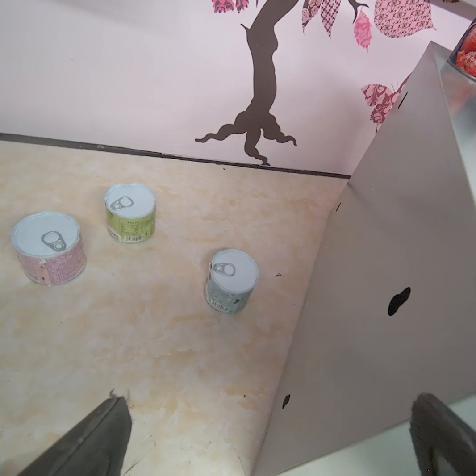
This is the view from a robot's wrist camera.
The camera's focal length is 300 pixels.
To fit around the green can @ (130,199), the fingers should spread 0.068 meters.
Seen from the camera, the green can @ (130,199) lies at a depth of 0.470 meters.
The scene depth at the pink can @ (46,235) is 0.390 meters.
